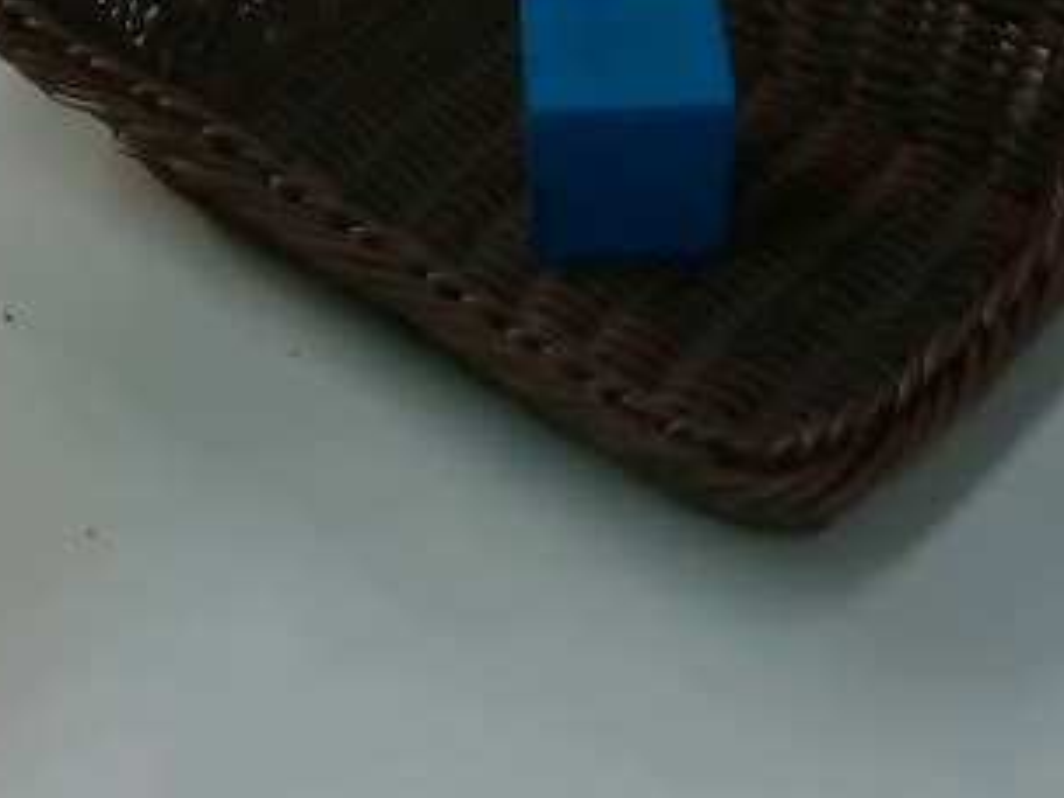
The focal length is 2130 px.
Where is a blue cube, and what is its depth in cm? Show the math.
Pixel: (631, 78)
Endpoints: (526, 123), (732, 115)
Span in the image = sqrt((732 - 526)^2 + (123 - 115)^2) = 206 px
Actual span: about 4.8 cm
Distance from the camera = focal length * actual span / span in the image = 2130 * 4.8 / 206 = 49.6 cm
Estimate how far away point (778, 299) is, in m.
0.52
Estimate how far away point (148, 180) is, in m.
0.58
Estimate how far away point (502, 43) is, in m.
0.60
